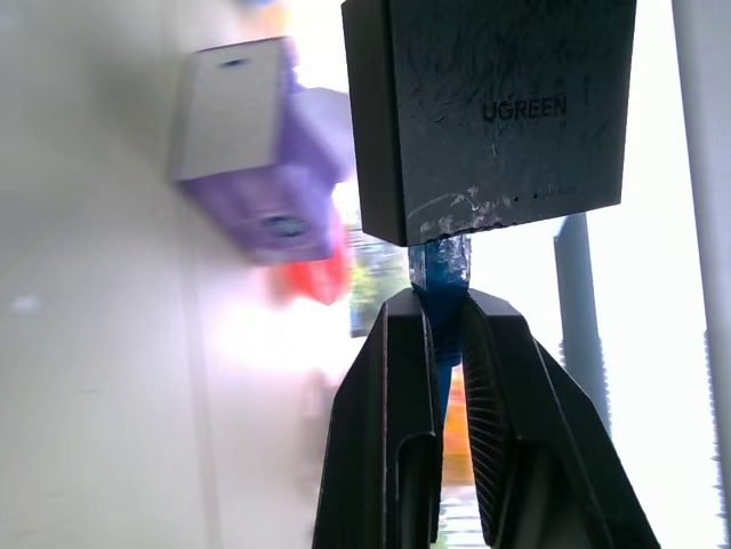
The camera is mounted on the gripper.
Tell me how far into the scene the spot at (399, 396) sits, measured from the camera. Tell me briefly.
Estimated at 65 mm.
Estimate the distance from the camera to the spot at (444, 185). Tell me briefly.
It's 75 mm away.
distance from the spot at (399, 396) to the spot at (444, 185)? Tell me briefly.
My estimate is 35 mm.
Straight-line distance, the spot at (568, 70) to the spot at (394, 208)? Tell me briefly.
My estimate is 38 mm.
